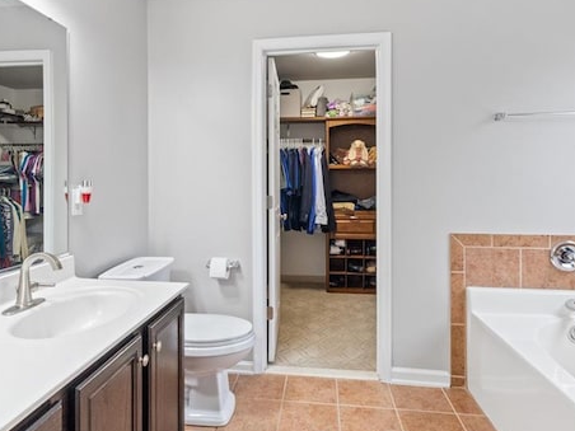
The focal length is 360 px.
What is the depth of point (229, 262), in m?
2.23
